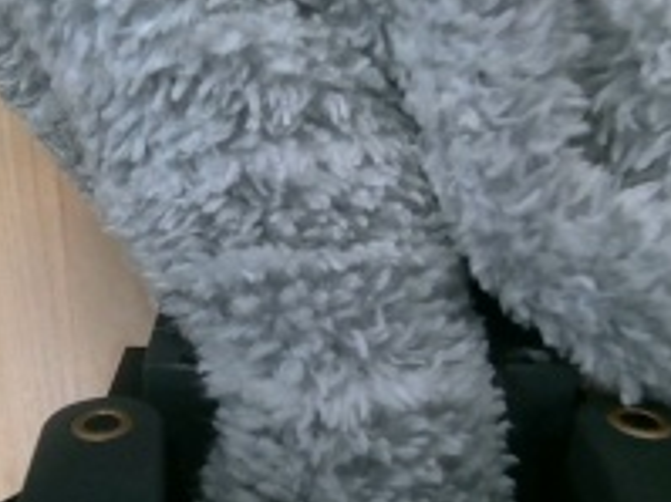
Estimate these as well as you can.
Camera distance of point (1, 153)? Measure in centimetres. Answer in JSON.
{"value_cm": 17.5}
Pick the nearer of point (433, 402) and point (89, 274). Answer in JSON.
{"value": "point (433, 402)"}
What's the camera depth reading for point (423, 345)? Measure in centimetres. Answer in JSON.
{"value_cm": 7.4}
Please tell me the depth of point (655, 254) as seen from the camera. Measure in centimetres. Answer in JSON.
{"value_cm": 7.6}
